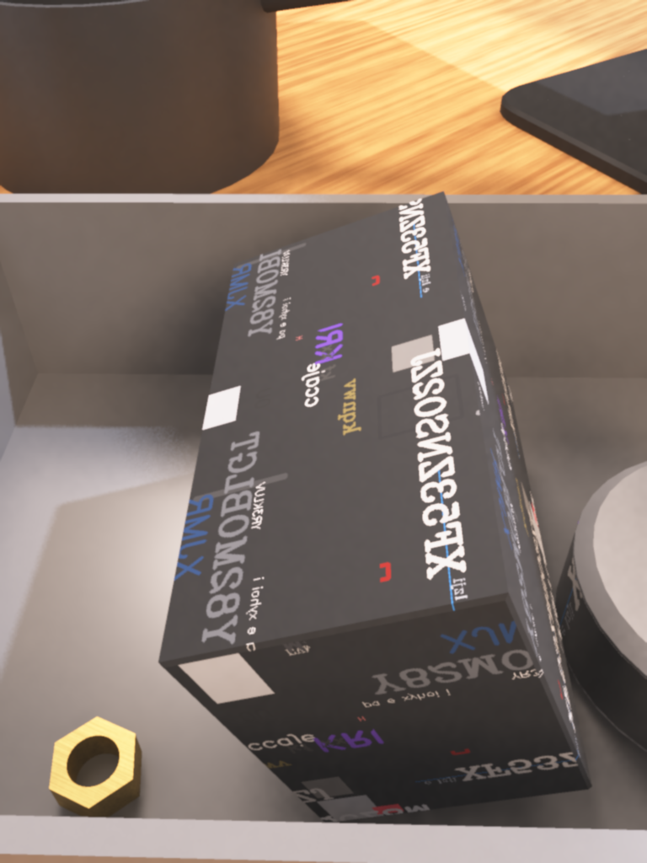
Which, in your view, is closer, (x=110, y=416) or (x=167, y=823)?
(x=167, y=823)

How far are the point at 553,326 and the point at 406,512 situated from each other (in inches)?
6.62

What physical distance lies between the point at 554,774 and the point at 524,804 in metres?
0.031

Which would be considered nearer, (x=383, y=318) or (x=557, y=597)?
(x=383, y=318)

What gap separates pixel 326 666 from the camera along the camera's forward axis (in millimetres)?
142

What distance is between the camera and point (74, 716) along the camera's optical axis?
8.37 inches

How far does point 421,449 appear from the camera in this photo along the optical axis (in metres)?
0.155

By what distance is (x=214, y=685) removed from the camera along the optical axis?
148 millimetres

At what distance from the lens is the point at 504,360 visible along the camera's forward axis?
0.302m

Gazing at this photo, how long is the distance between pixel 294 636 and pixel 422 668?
2.4 cm

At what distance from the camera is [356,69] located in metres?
0.535

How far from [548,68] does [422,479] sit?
1.548 feet

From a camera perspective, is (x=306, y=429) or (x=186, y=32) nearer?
(x=306, y=429)

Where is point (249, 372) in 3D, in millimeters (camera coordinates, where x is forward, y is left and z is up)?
(195, 18, 14)

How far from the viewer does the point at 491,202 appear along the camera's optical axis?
25.8 cm

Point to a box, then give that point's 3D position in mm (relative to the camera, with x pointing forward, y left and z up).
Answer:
(371, 536), at (145, -9, -19)

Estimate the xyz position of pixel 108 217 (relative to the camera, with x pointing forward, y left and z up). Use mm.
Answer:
(265, 70, 69)

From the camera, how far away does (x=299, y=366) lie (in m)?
0.188
